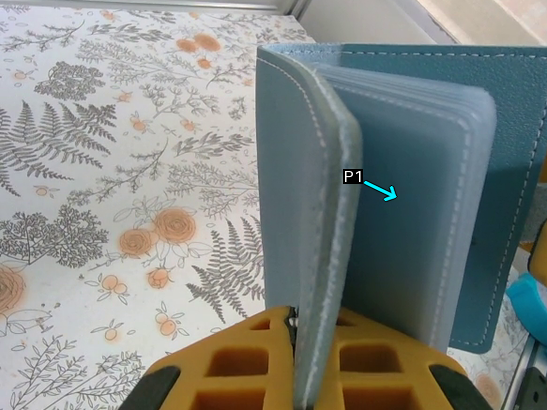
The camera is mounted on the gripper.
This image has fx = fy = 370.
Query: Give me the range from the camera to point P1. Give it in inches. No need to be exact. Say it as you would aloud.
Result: Three inches.
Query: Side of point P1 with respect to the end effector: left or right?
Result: Right.
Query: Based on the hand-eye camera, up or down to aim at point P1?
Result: Up.
